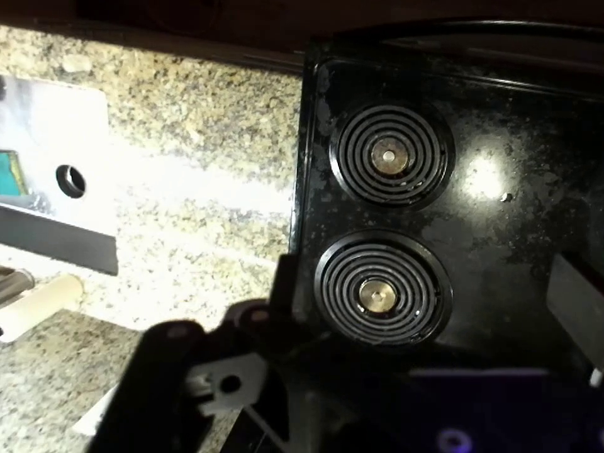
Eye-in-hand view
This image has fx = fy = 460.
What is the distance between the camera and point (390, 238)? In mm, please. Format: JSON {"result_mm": 726}
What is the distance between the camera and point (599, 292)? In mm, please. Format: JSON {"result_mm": 124}
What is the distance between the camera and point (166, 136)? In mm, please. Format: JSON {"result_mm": 837}
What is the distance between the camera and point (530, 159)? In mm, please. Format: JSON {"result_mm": 625}
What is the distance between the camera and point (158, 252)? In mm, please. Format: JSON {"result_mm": 936}
